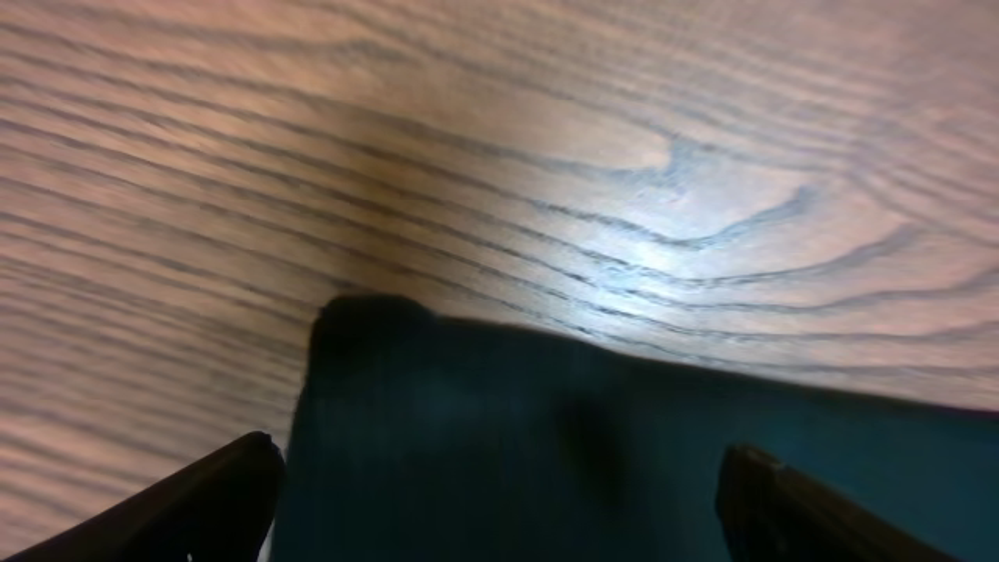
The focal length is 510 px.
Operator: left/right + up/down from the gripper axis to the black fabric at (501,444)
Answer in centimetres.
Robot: right 0.1 cm, down 2.7 cm
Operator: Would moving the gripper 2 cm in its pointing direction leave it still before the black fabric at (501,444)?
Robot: yep
